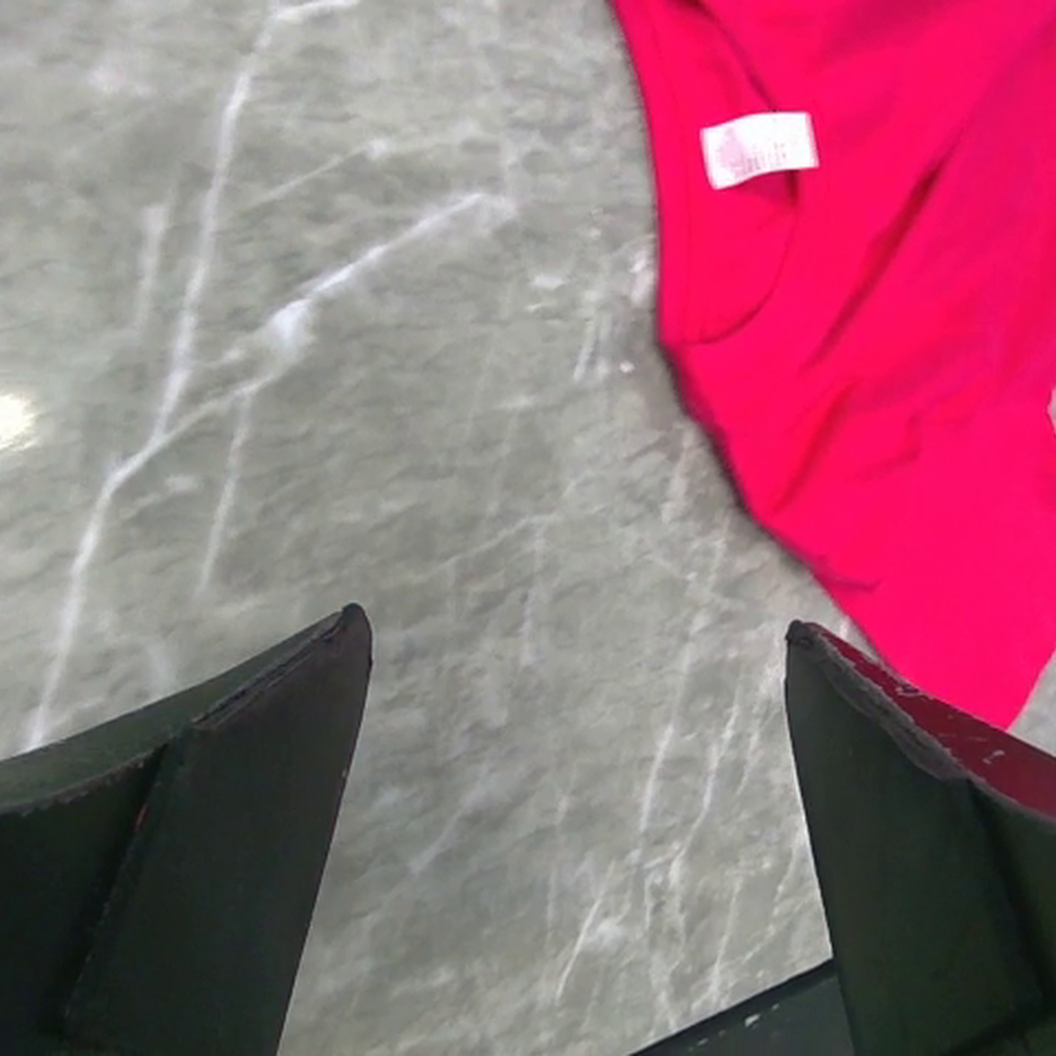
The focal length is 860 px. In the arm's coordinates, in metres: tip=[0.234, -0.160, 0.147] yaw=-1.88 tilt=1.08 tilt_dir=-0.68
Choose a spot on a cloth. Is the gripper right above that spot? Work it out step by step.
Cloth: at (878, 313)
Spot straight below the gripper: (338, 618)
Gap right in the image ~ 0.237 m
Gap up in the image ~ 0.140 m
Image right, in the arm's axes = (cos(yaw), sin(yaw)) = (cos(-1.88), sin(-1.88)) = (-0.304, -0.953)
Image up, in the arm's axes = (-sin(yaw), cos(yaw)) = (0.953, -0.304)
Move = gap right * image right + gap up * image up = 0.237 * (-0.304, -0.953) + 0.140 * (0.953, -0.304) = (0.061, -0.268) m
Target = tip + move = (0.234, -0.160) + (0.061, -0.268) = (0.295, -0.428) m
Length of the move = sqrt(0.061**2 + (-0.268)**2) = 0.275 m
Lined up (within 0.02 m)? 0.275 >= 0.02, so no
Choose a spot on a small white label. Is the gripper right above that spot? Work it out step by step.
Small white label: at (755, 144)
Spot straight below the gripper: (338, 618)
Gap right in the image ~ 0.147 m
Gap up in the image ~ 0.187 m
Image right, in the arm's axes = (cos(yaw), sin(yaw)) = (cos(-1.88), sin(-1.88)) = (-0.304, -0.953)
Image up, in the arm's axes = (-sin(yaw), cos(yaw)) = (0.953, -0.304)
Move = gap right * image right + gap up * image up = 0.147 * (-0.304, -0.953) + 0.187 * (0.953, -0.304) = (0.134, -0.197) m
Target = tip + move = (0.234, -0.160) + (0.134, -0.197) = (0.368, -0.357) m
Length of the move = sqrt(0.134**2 + (-0.197)**2) = 0.238 m
Lined up (within 0.02 m)? 0.238 >= 0.02, so no
